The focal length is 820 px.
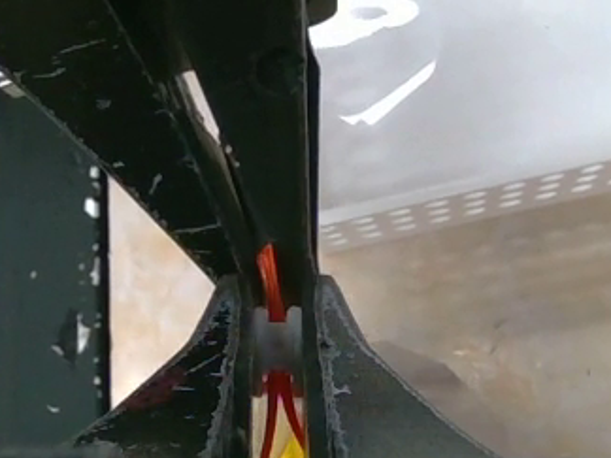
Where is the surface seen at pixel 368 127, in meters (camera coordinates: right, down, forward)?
(0.030, -0.048, 0.382)

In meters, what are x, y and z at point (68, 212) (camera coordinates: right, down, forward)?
(-0.117, -0.009, 0.404)

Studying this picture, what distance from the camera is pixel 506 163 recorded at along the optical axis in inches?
14.37

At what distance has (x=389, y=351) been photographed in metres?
0.358

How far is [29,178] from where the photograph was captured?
1.348 ft

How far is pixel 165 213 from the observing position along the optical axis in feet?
0.466

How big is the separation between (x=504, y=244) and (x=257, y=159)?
0.241 meters

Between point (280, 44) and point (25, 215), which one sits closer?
point (280, 44)

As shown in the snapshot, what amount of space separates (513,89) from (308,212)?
0.249m

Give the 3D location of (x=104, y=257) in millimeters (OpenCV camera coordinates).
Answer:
(-97, 13, 397)

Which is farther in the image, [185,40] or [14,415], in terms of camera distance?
[14,415]

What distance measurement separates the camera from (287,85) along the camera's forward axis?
0.131 meters

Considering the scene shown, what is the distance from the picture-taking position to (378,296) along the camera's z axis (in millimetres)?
364

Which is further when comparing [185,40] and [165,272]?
[165,272]

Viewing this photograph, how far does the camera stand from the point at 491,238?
0.360 meters

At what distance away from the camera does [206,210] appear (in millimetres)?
143

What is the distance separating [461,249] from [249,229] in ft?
0.736

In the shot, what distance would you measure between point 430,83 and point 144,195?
26.4cm

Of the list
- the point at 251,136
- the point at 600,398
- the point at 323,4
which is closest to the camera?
the point at 251,136

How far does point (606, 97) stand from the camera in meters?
0.363

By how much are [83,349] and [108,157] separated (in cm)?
27.2

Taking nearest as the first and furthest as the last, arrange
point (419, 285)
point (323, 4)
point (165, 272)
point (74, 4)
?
point (74, 4) < point (323, 4) < point (419, 285) < point (165, 272)
